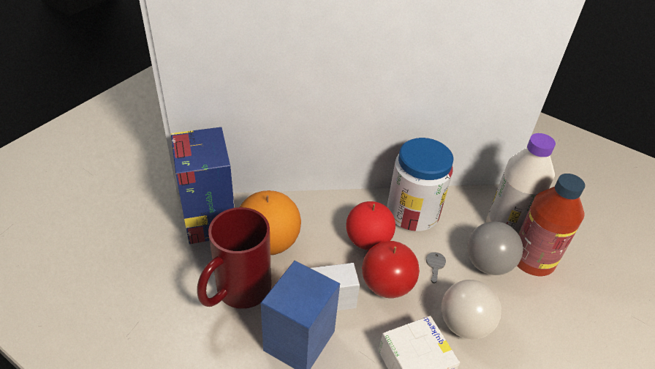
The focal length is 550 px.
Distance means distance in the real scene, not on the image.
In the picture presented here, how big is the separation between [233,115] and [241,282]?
0.697 ft

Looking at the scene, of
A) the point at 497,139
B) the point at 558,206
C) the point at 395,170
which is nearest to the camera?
the point at 558,206

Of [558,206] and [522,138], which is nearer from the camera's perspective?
[558,206]

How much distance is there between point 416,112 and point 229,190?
26.1 centimetres

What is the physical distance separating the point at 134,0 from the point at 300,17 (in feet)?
7.298

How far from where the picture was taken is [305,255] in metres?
0.721

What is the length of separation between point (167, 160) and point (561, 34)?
22.32 inches

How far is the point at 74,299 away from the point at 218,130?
262 mm

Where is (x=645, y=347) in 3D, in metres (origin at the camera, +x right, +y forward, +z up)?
(0.373, 0.651, -0.191)

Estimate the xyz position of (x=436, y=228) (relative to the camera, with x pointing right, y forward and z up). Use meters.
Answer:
(0.150, 0.767, -0.060)

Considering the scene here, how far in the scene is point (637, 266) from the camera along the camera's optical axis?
73.7 cm

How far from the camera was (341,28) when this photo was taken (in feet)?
2.061

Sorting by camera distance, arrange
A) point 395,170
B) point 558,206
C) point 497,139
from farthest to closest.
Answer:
1. point 497,139
2. point 395,170
3. point 558,206

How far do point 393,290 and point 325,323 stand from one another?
3.92 inches

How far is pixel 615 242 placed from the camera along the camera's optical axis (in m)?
0.765

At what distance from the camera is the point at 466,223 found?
77.6 centimetres

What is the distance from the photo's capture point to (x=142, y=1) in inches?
23.09

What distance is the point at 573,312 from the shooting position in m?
0.679

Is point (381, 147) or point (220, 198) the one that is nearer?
point (220, 198)

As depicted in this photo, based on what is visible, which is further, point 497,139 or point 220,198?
point 497,139

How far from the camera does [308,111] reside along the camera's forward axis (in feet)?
2.315

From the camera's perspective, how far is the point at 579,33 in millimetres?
2556

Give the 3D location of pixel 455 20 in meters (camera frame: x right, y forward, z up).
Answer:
(0.146, 0.635, 0.187)
